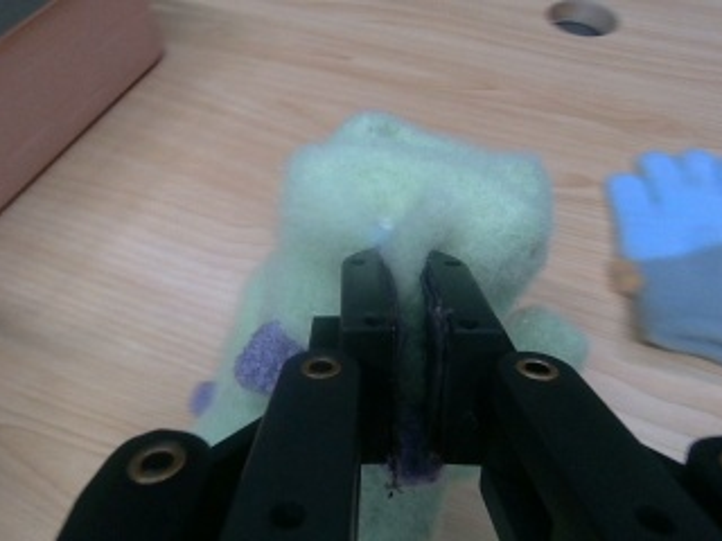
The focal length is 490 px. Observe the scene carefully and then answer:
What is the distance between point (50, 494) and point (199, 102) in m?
0.228

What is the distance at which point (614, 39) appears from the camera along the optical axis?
0.342 metres

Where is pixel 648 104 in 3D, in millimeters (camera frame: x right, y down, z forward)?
(177, -102, 303)

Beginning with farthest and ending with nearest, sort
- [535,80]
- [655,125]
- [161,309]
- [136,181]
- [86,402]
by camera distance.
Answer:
1. [535,80]
2. [655,125]
3. [136,181]
4. [161,309]
5. [86,402]

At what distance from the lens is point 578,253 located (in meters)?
0.242

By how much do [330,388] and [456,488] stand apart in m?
0.140

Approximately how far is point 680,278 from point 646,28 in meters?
0.228

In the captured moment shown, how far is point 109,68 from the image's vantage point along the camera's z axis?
0.949 feet

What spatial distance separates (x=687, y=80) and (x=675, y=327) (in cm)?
20.2

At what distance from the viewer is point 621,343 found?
0.215 meters

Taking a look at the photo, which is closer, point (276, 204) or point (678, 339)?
point (678, 339)

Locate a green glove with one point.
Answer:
(416, 204)

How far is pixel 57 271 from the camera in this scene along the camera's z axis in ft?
0.776

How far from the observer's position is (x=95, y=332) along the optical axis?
0.718ft

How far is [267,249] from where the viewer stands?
0.244 meters

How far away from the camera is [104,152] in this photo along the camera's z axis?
11.13 inches

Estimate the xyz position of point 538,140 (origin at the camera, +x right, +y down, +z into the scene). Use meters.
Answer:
(0.103, -0.075, 0.286)

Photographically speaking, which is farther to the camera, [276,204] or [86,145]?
[86,145]
